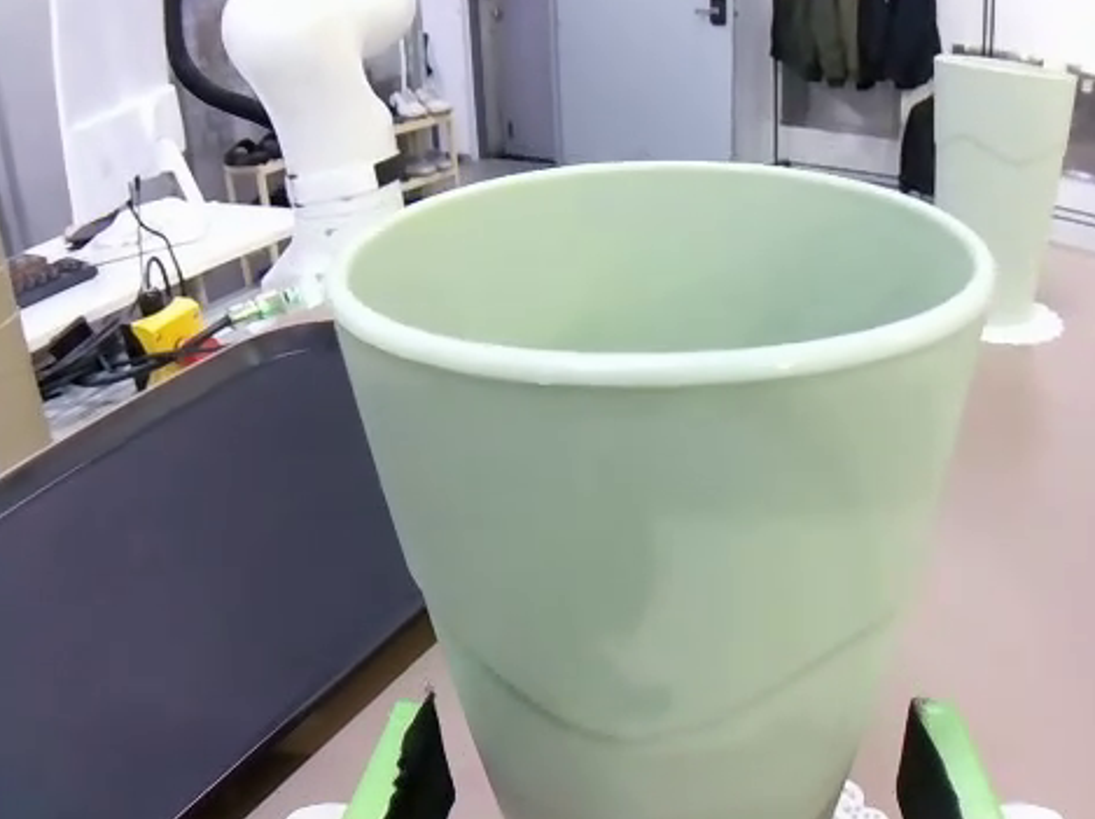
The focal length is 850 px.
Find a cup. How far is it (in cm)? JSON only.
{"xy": [659, 390], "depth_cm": 7.3}
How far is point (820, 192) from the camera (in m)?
0.131
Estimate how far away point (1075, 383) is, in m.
0.418
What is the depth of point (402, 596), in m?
0.286
